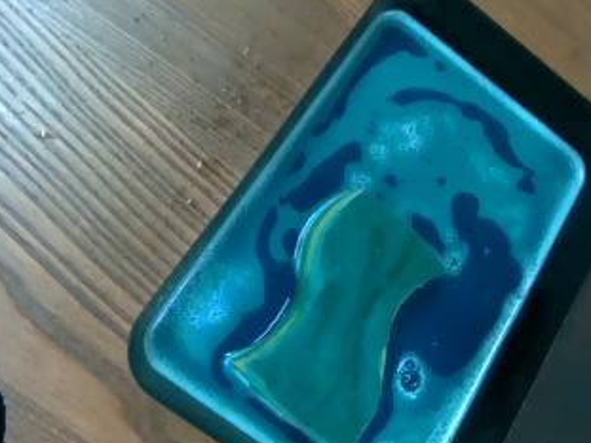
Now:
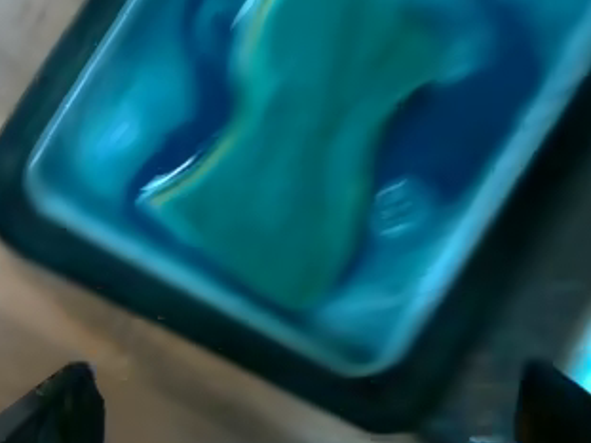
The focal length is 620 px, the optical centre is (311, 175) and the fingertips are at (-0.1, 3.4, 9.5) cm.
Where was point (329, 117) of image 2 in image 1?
[363, 304]
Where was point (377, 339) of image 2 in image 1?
out of view
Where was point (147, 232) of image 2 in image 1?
[227, 389]
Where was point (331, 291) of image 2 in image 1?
out of view
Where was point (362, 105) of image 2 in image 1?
[386, 295]
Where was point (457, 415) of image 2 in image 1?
out of view
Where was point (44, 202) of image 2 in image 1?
[155, 361]
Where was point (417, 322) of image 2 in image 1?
out of view
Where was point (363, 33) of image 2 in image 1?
[386, 245]
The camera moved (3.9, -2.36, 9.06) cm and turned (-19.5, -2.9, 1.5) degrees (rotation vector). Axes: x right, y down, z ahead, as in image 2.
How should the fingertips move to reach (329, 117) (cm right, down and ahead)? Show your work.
In image 1: (363, 304)
Lens distortion: small
Corrected for the turn = (363, 304) rotated by (19.5, 2.9, -1.5) degrees = (395, 89)
Shift in x = 395 - 329 = 66 px
Pixels from centre = 395 - 311 = 84 px
Depth = (focal length * move right - pixels from centre * move ahead) / shift = (620 * 3.9 - 84 * 9.06) / 66 = (2418 - 761.04) / 66 = 1656.96 / 66 = 25.1 cm
Right of the camera = (x - centre x) * depth / focal length = (329 - 311) * 25.1 / 620 = 0.7 cm
Down from the camera = (y - centre y) * depth / focal length = (117 - 175) * 25.1 / 620 = -2.3 cm
Offset = (right, down, depth) - fingertips = (0.7, -2.3, 25.1) - (-0.1, 3.4, 9.5) = (0.8, -5.7, 15.6) cm
Between the fingers? no
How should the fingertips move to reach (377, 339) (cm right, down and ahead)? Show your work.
In image 1: out of view, so can't triangulate
Depth by eye ~ 27.0 cm
Right of the camera = (x - centre x) * depth / focal length = (377 - 311) * 27.0 / 620 = 2.9 cm
Down from the camera = (y - centre y) * depth / focal length = (339 - 175) * 27.0 / 620 = 7.1 cm
Offset = (right, down, depth) - fingertips = (2.9, 7.1, 27.0) - (-0.1, 3.4, 9.5) = (3.0, 3.7, 17.5) cm
Between the fingers? no
